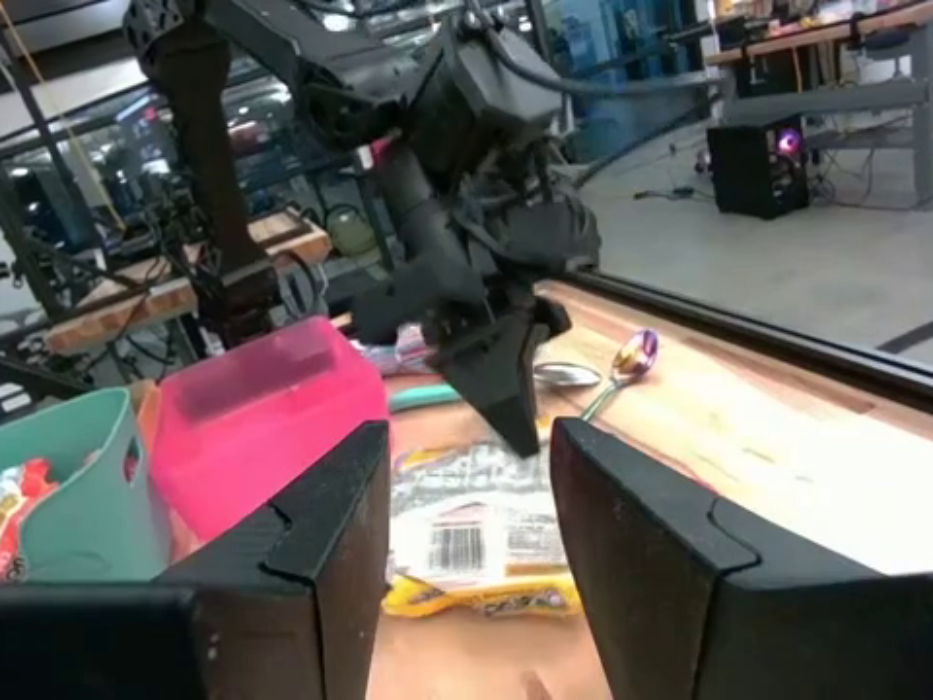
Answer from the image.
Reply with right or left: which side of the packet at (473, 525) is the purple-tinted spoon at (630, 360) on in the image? right
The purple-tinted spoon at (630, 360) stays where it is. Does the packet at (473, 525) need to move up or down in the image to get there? up
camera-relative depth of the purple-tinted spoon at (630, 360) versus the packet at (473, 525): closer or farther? farther
